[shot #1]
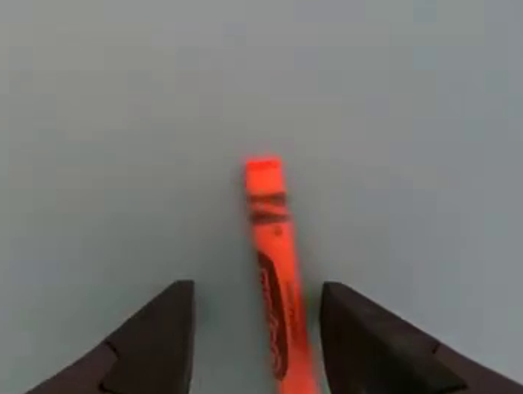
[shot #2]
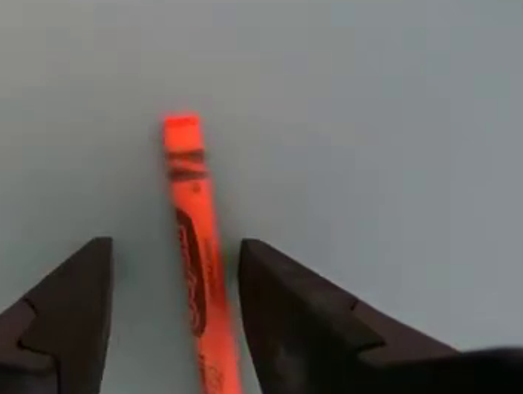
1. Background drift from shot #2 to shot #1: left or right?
Right
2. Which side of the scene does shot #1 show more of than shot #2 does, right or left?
Left
